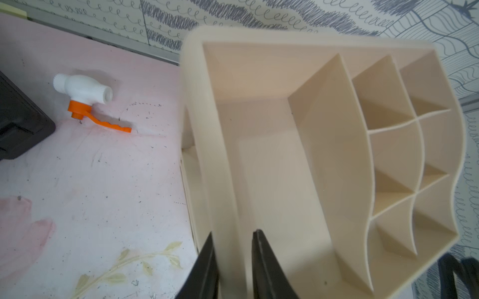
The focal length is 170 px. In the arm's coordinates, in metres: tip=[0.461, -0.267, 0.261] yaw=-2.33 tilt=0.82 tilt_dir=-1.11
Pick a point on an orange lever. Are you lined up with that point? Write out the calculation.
Orange lever: pixel (80, 110)
Going straight down, the gripper lands at: (192, 211)
Offset right in the image ≈ -0.188 m
Offset up in the image ≈ 0.151 m
Image right, in the arm's axes = (cos(yaw), sin(yaw)) = (cos(-2.33), sin(-2.33)) = (-0.688, -0.725)
Image up, in the arm's axes = (-sin(yaw), cos(yaw)) = (0.725, -0.688)
Move = offset right · image right + offset up · image up = -0.188 · (-0.688, -0.725) + 0.151 · (0.725, -0.688) = (0.239, 0.032) m
Target = tip + move = (0.461, -0.267) + (0.239, 0.032) = (0.700, -0.235) m
Distance to move = √(0.239² + 0.032²) = 0.241 m
Lined up (within 0.02 m)? 0.241 ≥ 0.02, so no
